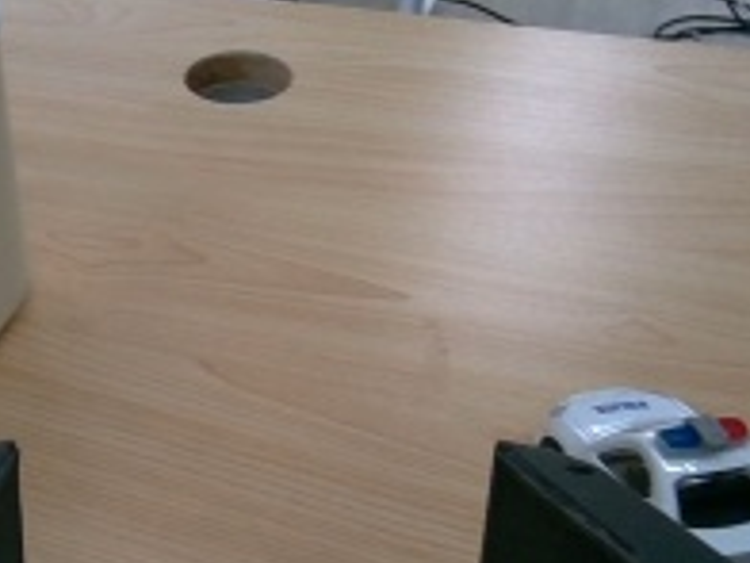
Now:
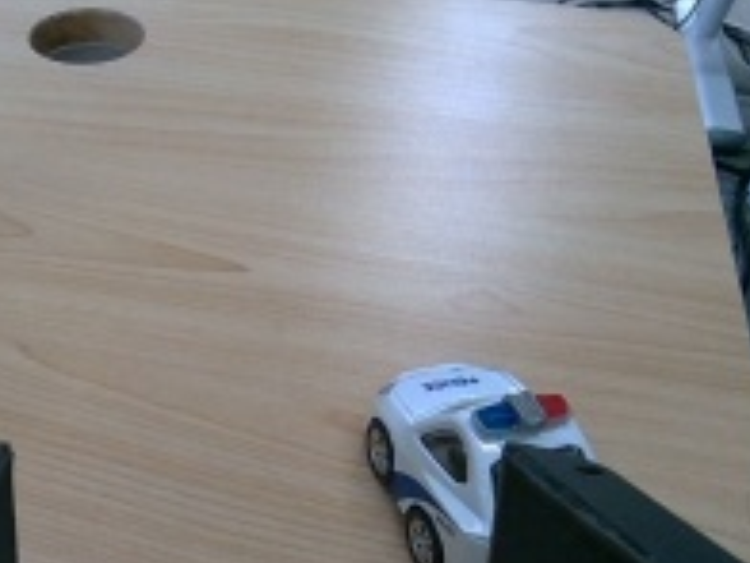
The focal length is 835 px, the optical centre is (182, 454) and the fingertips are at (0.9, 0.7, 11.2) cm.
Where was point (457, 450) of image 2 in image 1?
[637, 468]
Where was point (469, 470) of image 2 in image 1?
[653, 487]
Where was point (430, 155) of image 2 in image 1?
[576, 190]
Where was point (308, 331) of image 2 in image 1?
[470, 355]
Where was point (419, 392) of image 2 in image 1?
[591, 414]
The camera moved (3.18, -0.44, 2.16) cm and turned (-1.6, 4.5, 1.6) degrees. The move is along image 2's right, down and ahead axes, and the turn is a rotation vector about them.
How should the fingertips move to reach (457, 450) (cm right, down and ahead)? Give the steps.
Match in image 1: (637, 468)
Lens distortion: small
Corrected for the turn = (637, 468) rotated by (1.6, -4.5, -1.6) degrees = (555, 433)
Disparity in x = 555 − 457 = 98 px
Pixels from centre = 555 − 182 = 373 px
Depth = (focal length × move right − pixels from centre × move ahead) / disparity = (835 × 3.18 − 373 × 2.16) / 98 = (2655.3 − 805.68) / 98 = 1849.62 / 98 = 18.9 cm
Right of the camera = (x − centre x) × depth / focal length = (457 − 182) × 18.9 / 835 = 6.2 cm
Down from the camera = (y − centre y) × depth / focal length = (450 − 454) × 18.9 / 835 = -0.1 cm
Offset = (right, down, depth) − fingertips = (6.2, -0.1, 18.9) − (0.9, 0.7, 11.2) = (5.3, -0.8, 7.7) cm
Is that point where the fingertips would close? no
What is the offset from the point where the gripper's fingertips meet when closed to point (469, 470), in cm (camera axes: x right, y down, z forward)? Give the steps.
Match in image 1: (653, 487)
Lens distortion: small
Corrected for the turn = (653, 487) rotated by (1.6, -4.5, -1.6) degrees = (570, 451)
Disparity in x = 570 − 469 = 101 px
Pixels from centre = 570 − 182 = 388 px
Depth = (focal length × move right − pixels from centre × move ahead) / disparity = (835 × 3.18 − 388 × 2.16) / 101 = (2655.3 − 838.08) / 101 = 1817.22 / 101 = 18.0 cm
Right of the camera = (x − centre x) × depth / focal length = (469 − 182) × 18.0 / 835 = 6.2 cm
Down from the camera = (y − centre y) × depth / focal length = (470 − 454) × 18.0 / 835 = 0.3 cm
Offset = (right, down, depth) − fingertips = (6.2, 0.3, 18.0) − (0.9, 0.7, 11.2) = (5.3, -0.4, 6.8) cm
Is that point where the fingertips would close? no
